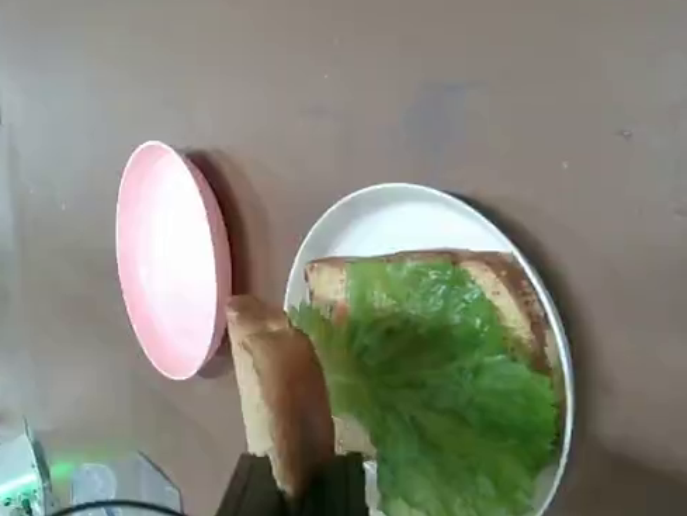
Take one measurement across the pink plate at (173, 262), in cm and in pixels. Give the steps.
Real size ≈ 19.1 cm
Edge pixels: (174, 149), (174, 378)
Size in the image = 378 - 149 = 229 px
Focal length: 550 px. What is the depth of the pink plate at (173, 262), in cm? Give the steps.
Depth = focal length · real size / size in the image = 550 · 19.1 / 229 = 45.9 cm
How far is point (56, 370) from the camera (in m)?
0.92
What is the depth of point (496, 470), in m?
0.21
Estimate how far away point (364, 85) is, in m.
0.29
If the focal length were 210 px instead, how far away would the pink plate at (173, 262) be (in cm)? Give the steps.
Depth = focal length · real size / size in the image = 210 · 19.1 / 229 = 17.5 cm
